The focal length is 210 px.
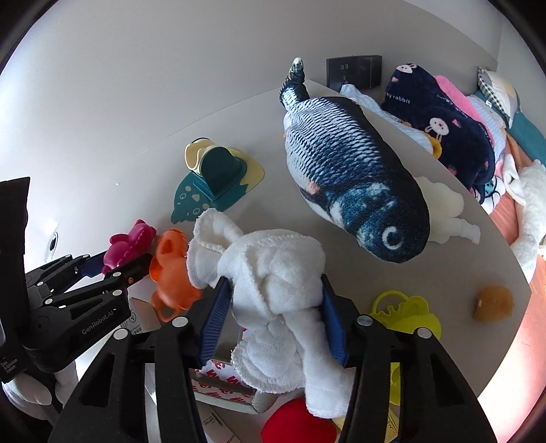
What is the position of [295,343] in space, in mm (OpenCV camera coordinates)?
(11, 54, 89)

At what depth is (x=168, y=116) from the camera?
25.6cm

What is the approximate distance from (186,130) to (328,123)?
0.234 meters

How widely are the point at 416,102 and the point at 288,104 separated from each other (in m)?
0.308

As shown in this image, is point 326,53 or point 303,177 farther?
point 326,53

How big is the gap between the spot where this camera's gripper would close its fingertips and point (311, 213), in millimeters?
76

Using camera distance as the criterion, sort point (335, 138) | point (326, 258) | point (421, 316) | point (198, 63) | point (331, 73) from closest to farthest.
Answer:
point (421, 316) < point (335, 138) < point (326, 258) < point (198, 63) < point (331, 73)

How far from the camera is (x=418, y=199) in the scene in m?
0.100

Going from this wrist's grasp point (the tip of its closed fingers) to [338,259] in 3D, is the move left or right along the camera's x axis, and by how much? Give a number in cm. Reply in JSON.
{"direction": "right", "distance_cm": 4.9}

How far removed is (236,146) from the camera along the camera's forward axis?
236 mm

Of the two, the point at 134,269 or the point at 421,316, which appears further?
the point at 134,269

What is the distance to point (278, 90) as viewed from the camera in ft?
0.990

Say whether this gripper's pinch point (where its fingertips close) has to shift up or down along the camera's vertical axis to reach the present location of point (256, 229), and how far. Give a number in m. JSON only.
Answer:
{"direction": "up", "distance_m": 0.037}

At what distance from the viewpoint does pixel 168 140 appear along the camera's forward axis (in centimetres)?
27.4

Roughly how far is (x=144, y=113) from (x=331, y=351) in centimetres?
34.3

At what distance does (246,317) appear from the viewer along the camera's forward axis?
0.328 ft

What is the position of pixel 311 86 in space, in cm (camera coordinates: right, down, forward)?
(6.7, -24.7, 29.7)

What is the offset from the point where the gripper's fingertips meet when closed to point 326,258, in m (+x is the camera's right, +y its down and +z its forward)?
(0.040, -0.014, 0.027)

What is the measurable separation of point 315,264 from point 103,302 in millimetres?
126

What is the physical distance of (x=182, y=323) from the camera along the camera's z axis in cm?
7.2

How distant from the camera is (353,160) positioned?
0.389 ft

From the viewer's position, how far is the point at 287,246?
108 mm

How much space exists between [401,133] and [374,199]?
0.608 feet

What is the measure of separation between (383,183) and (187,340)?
12.5 centimetres

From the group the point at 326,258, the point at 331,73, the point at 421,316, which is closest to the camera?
the point at 421,316

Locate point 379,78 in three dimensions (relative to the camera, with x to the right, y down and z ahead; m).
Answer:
(0.256, -0.360, 0.357)
